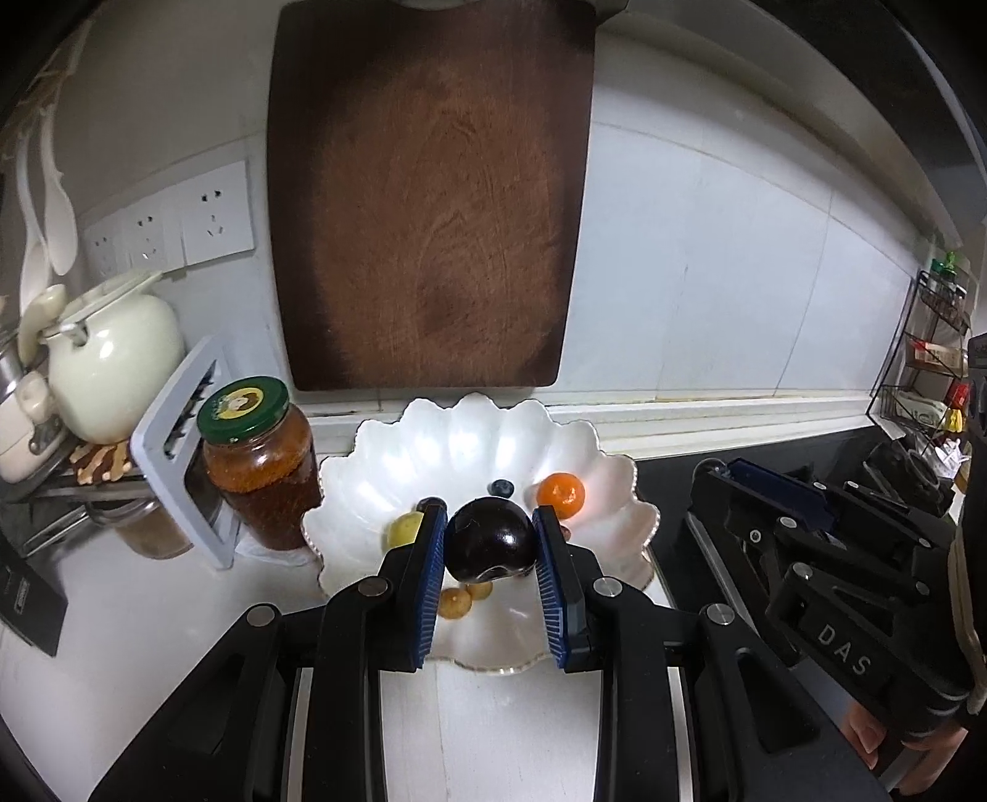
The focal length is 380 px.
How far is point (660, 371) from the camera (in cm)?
43.0
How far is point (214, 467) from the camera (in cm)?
23.4
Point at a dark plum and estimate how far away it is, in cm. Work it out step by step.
Pixel: (490, 538)
Opposite edges: (480, 498), (496, 579)
Apparent size = √((496 - 480)² + (579 - 498)²) = 83 px
Real size ≈ 2.5 cm
Depth = focal length × real size / apparent size = 380 × 2.5 / 83 = 11.4 cm
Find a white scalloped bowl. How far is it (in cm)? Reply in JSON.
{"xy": [573, 445], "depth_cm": 37.6}
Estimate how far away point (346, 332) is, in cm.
32.0
